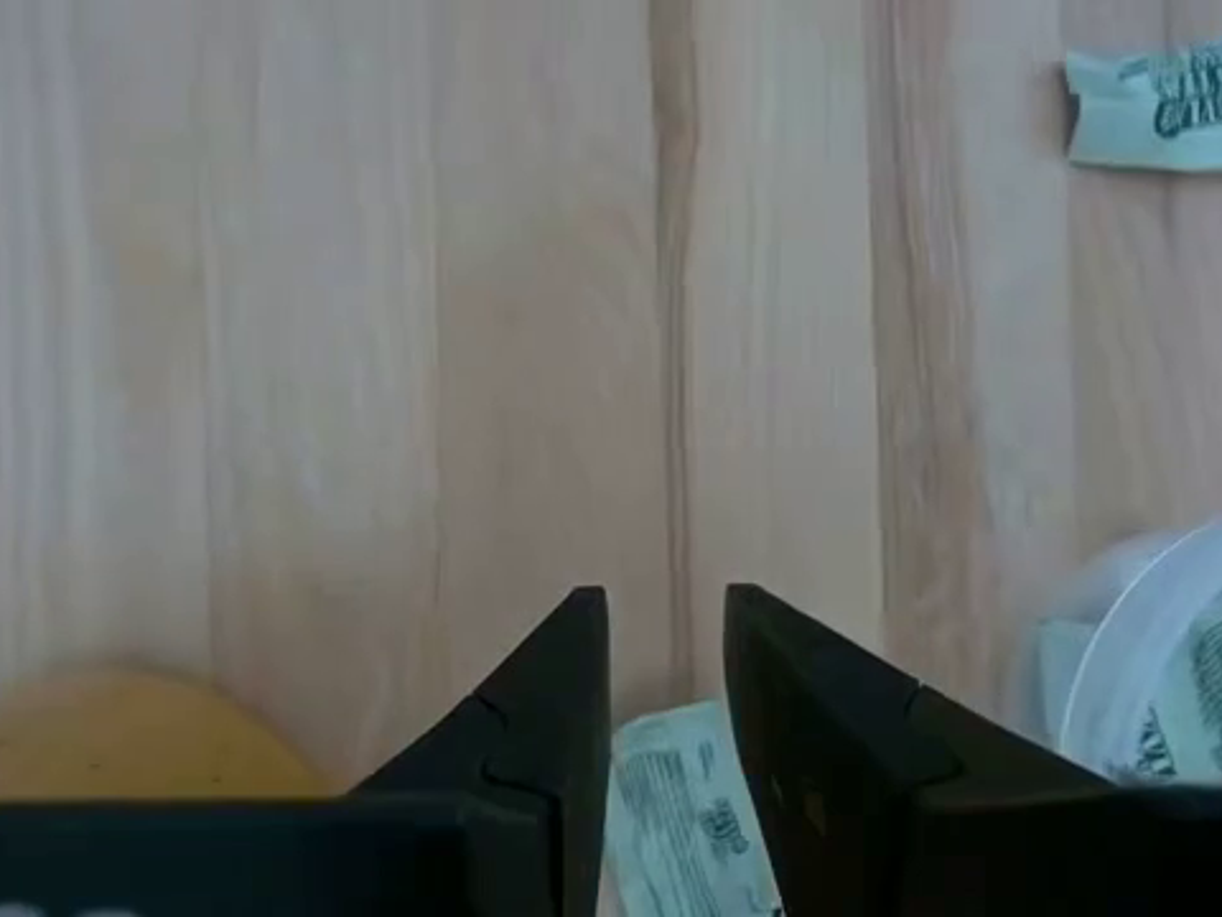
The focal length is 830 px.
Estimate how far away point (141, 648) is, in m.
0.165
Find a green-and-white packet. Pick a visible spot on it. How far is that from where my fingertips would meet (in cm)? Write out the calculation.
Where the fingertips would meet: at (661, 611), depth: about 11.0 cm
Green-and-white packet: at (1192, 110), depth: about 18.3 cm
Ahead = object depth - fingertip depth = 18.3 - 11.0 = 7.3 cm
Right of the fingertips: about 12.6 cm
Down from the fingertips: about -9.9 cm
Straight-line distance = sqrt(ahead^2 + right^2 + down^2) = sqrt(7.3^2 + 12.6^2 + (-9.9)^2) = 17.6 cm
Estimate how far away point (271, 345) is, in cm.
16.8
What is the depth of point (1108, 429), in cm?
18.7
